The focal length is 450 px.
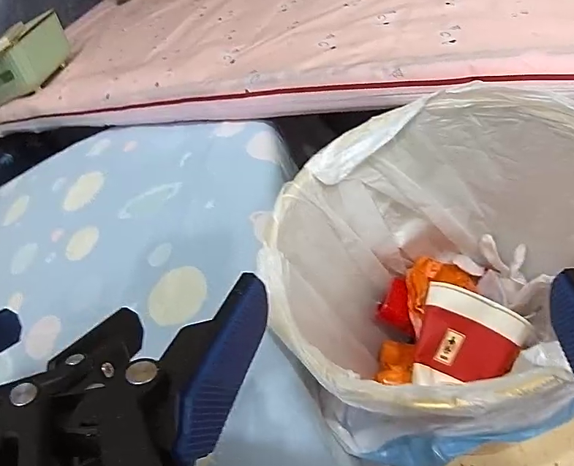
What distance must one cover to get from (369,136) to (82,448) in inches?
12.11

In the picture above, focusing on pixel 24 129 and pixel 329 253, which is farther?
pixel 24 129

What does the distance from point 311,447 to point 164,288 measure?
167mm

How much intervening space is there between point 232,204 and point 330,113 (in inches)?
5.21

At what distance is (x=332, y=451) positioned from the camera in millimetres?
237

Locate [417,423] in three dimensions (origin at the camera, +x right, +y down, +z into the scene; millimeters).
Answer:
(61, 100, 214)

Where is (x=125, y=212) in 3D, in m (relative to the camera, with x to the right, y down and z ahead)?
(-0.161, -0.015, 0.430)

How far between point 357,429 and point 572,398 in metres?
0.125

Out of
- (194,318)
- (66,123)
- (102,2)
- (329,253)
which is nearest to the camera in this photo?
(194,318)

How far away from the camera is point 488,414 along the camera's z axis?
195mm

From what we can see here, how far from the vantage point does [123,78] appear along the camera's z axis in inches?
21.86

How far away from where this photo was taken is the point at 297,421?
0.236 metres

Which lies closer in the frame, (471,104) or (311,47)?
(471,104)

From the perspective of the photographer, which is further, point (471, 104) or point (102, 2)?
point (102, 2)

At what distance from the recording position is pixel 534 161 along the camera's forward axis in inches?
12.51

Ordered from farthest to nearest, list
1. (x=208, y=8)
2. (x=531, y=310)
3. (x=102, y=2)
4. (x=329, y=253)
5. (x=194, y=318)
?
(x=102, y=2) → (x=208, y=8) → (x=531, y=310) → (x=329, y=253) → (x=194, y=318)

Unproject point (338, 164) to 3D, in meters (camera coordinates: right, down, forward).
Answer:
(0.039, -0.052, 0.343)

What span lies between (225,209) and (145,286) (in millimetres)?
91

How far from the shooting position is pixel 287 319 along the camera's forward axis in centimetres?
25.7

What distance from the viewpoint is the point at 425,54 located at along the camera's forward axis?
1.165 feet

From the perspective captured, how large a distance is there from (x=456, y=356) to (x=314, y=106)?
0.251 metres

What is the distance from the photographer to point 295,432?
23.2 centimetres

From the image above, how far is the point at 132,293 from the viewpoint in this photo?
0.349 m
